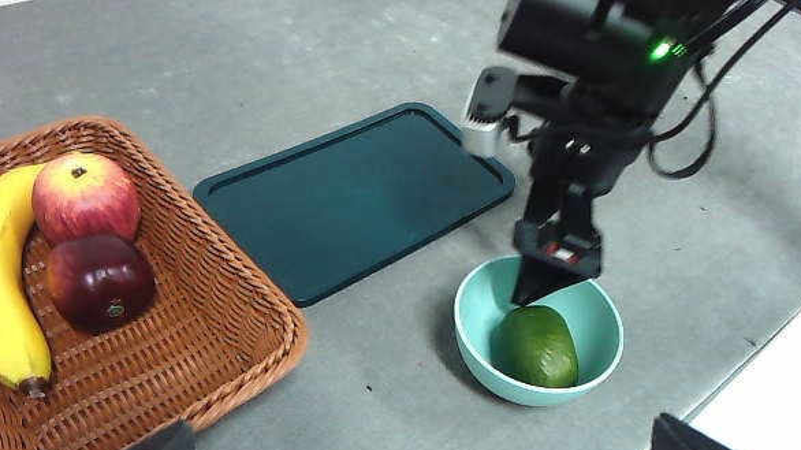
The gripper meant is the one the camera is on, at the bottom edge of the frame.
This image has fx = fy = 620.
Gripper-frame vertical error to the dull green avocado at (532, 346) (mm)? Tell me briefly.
Move 124mm down.
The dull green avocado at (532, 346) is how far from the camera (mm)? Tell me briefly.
The dull green avocado at (532, 346) sits about 439mm away.
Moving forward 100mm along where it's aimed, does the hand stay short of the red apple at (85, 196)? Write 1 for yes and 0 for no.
1
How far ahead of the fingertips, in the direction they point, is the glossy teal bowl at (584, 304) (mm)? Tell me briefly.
The glossy teal bowl at (584, 304): 328mm.
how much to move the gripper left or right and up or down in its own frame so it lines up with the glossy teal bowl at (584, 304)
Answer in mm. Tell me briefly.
Move 118mm right and 107mm down.
